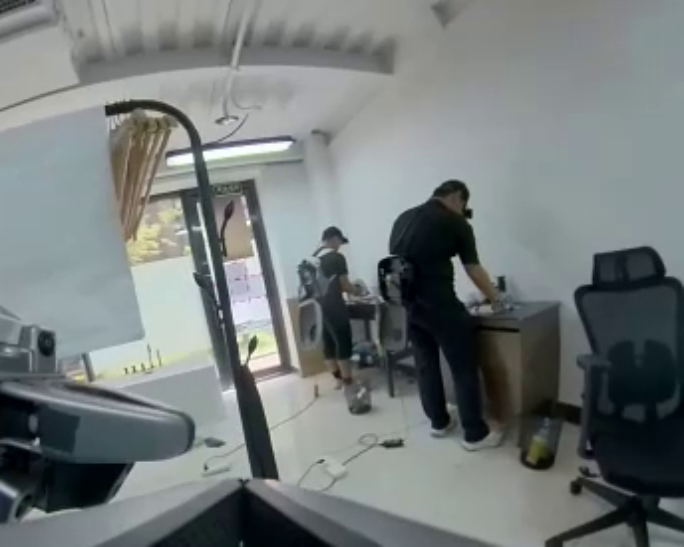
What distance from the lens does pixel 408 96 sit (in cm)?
246.2

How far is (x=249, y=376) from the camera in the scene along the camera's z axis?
0.560 metres

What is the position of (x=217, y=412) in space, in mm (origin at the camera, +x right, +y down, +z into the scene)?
(-1069, 1242, 2312)

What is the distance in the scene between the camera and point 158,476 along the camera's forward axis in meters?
1.473

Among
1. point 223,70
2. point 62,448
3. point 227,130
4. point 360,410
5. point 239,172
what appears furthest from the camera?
point 239,172

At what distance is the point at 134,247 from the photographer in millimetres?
2982

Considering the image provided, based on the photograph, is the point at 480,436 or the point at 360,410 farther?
the point at 360,410

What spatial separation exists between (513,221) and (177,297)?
3266 millimetres

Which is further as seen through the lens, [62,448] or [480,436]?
[480,436]

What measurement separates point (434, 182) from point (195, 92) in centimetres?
200.3

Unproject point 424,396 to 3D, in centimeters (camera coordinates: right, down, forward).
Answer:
(54.9, 75.0, 183.8)

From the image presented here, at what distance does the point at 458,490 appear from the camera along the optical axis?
1.275m

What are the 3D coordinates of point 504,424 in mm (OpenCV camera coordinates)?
(1016, 839, 1650)

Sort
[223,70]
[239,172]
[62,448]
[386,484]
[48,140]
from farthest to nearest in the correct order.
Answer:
[239,172]
[223,70]
[386,484]
[48,140]
[62,448]

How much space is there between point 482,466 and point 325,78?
294.3cm

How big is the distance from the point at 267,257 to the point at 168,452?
3.637m

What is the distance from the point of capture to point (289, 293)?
3433 mm

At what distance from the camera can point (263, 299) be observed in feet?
11.767

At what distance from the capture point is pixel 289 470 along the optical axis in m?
1.576

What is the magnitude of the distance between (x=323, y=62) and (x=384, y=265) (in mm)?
1633

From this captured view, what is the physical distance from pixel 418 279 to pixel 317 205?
6.983ft

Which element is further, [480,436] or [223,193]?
[223,193]

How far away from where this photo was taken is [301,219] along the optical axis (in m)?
3.590
